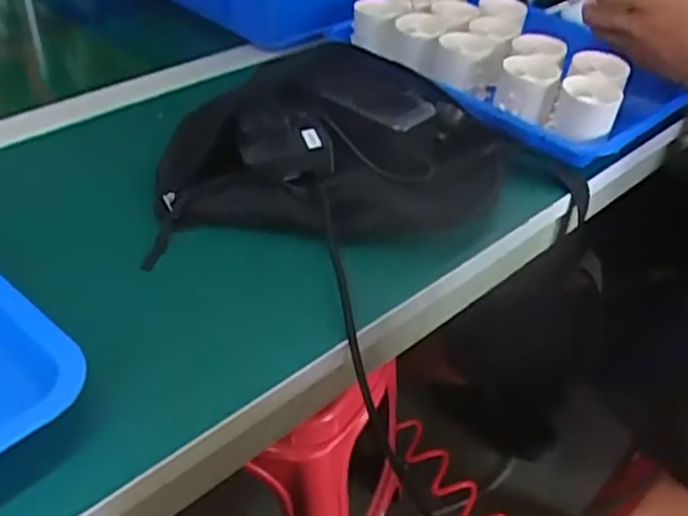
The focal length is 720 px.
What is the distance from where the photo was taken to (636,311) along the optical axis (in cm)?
104.9

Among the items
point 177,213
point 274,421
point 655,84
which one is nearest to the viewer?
point 274,421

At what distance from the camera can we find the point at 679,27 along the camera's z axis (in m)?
0.673

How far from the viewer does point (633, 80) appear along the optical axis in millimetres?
659

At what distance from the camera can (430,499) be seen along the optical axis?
113.7cm

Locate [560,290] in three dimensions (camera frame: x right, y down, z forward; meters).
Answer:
(0.311, 0.047, 1.042)

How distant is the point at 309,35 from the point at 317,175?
34.5 cm

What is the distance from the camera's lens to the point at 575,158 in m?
0.617

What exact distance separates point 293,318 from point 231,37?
44.9 centimetres

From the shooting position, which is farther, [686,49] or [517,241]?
[686,49]

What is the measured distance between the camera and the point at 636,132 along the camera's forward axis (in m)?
0.638

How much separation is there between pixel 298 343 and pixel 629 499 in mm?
705

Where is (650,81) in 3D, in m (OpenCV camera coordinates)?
(0.279, -0.161, 0.663)

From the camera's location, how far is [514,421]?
1.229 m

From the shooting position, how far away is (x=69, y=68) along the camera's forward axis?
1213mm

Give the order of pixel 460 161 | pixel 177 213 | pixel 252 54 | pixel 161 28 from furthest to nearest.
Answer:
pixel 161 28
pixel 252 54
pixel 460 161
pixel 177 213

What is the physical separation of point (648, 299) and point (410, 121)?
1.917 feet

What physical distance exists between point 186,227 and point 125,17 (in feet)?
2.185

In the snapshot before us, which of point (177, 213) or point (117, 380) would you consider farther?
point (117, 380)

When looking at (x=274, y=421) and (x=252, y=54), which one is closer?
(x=274, y=421)

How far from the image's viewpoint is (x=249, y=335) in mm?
602

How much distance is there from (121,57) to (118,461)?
723 mm

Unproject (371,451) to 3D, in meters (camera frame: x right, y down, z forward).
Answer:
(0.043, 0.305, 1.129)
